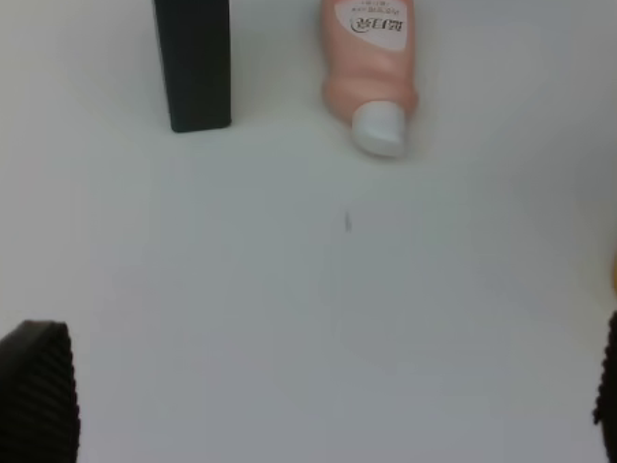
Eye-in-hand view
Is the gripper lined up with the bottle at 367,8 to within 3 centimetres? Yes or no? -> No.
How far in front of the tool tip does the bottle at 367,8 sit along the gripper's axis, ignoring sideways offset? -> About 35.7 centimetres.
